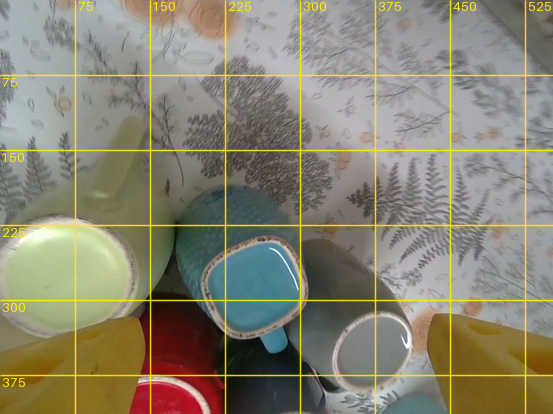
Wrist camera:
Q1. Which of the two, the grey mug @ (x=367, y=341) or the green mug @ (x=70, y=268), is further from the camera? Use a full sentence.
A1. As for the grey mug @ (x=367, y=341) and the green mug @ (x=70, y=268), the farther away is the grey mug.

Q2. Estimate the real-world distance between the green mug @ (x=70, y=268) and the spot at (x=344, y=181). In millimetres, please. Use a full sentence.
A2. The distance from the green mug @ (x=70, y=268) to the spot at (x=344, y=181) is 204mm.

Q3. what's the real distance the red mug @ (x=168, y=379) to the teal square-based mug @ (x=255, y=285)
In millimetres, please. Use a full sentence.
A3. The distance separating the red mug @ (x=168, y=379) and the teal square-based mug @ (x=255, y=285) is roughly 74mm.

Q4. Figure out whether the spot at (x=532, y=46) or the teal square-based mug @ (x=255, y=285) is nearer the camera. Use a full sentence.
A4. Of the two, the teal square-based mug @ (x=255, y=285) and the spot at (x=532, y=46), the one nearest the camera is the teal square-based mug @ (x=255, y=285).

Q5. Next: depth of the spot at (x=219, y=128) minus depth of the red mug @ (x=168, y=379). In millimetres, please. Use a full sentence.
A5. Compared with the red mug @ (x=168, y=379), the spot at (x=219, y=128) is farther from the lens by 68mm.

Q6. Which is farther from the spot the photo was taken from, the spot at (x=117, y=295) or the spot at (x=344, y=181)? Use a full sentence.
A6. Of the spot at (x=117, y=295) and the spot at (x=344, y=181), the one farther from the camera is the spot at (x=344, y=181).

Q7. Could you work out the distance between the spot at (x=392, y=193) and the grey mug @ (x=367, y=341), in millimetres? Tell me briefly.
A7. Straight-line distance, the spot at (x=392, y=193) to the grey mug @ (x=367, y=341): 145mm.

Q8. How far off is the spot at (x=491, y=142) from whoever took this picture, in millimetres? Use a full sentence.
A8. The spot at (x=491, y=142) lies at roughly 311mm from the camera.

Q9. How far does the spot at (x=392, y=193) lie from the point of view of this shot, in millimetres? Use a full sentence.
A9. The spot at (x=392, y=193) is at a depth of 293mm.

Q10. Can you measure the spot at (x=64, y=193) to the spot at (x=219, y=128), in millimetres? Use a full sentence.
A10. The spot at (x=64, y=193) and the spot at (x=219, y=128) sit about 122mm from each other.

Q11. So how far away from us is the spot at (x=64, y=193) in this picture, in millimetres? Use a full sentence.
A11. The spot at (x=64, y=193) is at a depth of 151mm.

